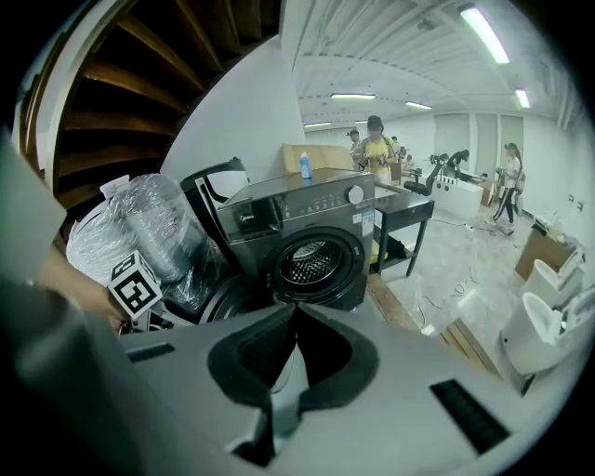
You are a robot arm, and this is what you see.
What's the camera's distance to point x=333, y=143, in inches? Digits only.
206.9

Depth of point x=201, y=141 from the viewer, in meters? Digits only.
1.157

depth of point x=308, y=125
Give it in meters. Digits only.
4.684

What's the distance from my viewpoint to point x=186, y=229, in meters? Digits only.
0.549

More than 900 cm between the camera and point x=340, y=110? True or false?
False.

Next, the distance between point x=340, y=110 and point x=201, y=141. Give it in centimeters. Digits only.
496.1

